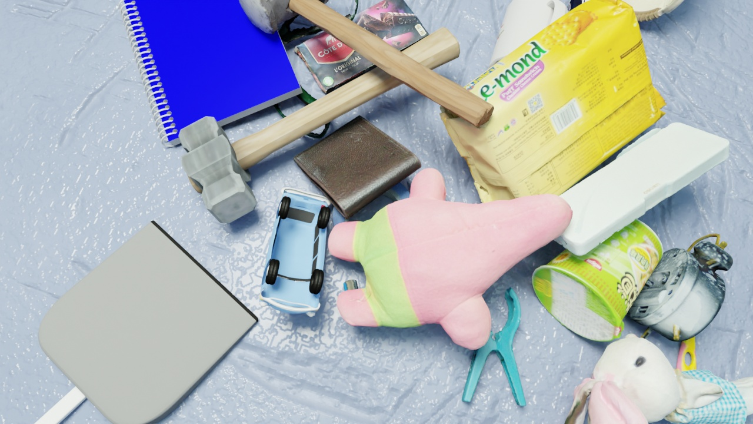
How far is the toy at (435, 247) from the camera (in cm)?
52.1
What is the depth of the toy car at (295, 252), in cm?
54.5
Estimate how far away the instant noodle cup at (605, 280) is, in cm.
55.8
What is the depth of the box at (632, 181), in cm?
56.0
